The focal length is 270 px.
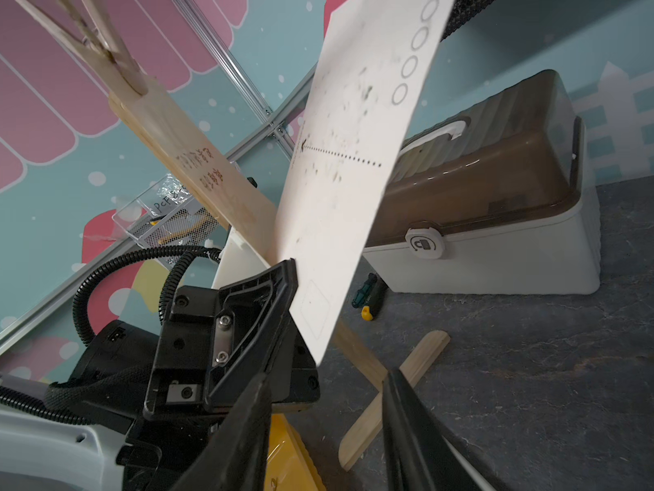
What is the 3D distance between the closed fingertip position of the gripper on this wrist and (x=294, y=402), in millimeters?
83

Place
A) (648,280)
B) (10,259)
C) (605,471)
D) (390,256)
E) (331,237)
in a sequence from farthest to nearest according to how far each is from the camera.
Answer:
(10,259) → (390,256) → (648,280) → (605,471) → (331,237)

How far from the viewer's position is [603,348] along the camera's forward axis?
0.297 meters

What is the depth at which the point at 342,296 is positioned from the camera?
0.318 feet

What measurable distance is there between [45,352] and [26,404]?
16.84 inches

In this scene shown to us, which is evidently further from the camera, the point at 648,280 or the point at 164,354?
the point at 648,280

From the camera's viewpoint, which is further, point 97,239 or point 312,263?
point 97,239

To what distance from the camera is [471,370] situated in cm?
36.6

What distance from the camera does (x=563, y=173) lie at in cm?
27.0

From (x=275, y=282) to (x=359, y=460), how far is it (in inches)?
13.98

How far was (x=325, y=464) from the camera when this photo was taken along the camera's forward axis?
0.405 metres

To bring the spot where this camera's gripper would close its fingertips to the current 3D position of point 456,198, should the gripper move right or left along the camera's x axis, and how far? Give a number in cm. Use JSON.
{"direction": "right", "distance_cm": 15.7}

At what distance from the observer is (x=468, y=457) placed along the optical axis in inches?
12.02

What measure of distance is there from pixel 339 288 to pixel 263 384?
0.126ft

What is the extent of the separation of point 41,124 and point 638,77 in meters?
1.028

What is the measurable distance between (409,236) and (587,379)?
0.230 meters

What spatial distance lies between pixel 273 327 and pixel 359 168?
0.272ft

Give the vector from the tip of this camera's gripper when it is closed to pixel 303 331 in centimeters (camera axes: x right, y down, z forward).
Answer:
(-0.9, -1.4, 2.1)

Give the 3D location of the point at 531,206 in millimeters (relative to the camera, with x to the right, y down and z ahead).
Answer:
(216, -39, 291)

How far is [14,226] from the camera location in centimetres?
51.5

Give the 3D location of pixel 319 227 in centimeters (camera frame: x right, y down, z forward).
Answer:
(-0.4, -0.8, 12.2)

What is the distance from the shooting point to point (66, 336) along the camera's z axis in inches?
21.56

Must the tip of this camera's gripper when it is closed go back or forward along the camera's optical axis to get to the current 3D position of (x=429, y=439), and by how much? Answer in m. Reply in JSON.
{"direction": "back", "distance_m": 0.029}

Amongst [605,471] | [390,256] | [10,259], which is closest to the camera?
[605,471]

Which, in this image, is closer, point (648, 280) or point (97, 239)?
point (648, 280)

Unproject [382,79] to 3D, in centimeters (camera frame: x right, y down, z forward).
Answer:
(2.0, -5.7, 9.9)

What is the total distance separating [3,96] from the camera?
518 millimetres
